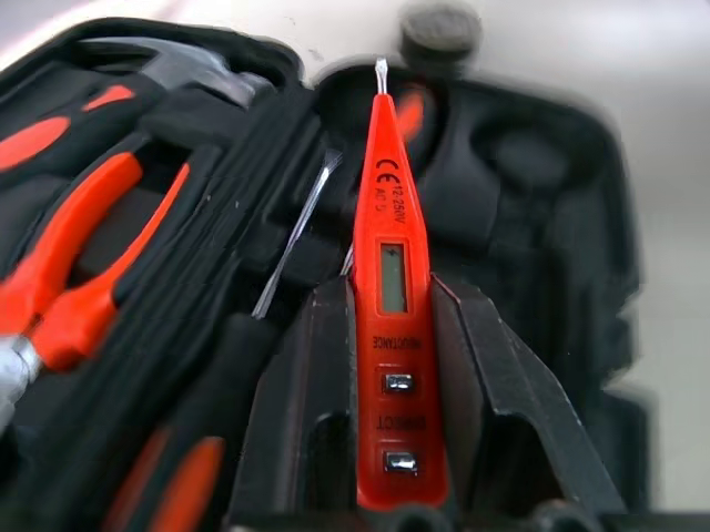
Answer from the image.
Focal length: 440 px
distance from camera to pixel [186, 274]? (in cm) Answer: 13.8 centimeters
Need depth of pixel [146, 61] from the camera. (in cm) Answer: 21.2 centimeters
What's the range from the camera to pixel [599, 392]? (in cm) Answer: 12.7 centimeters
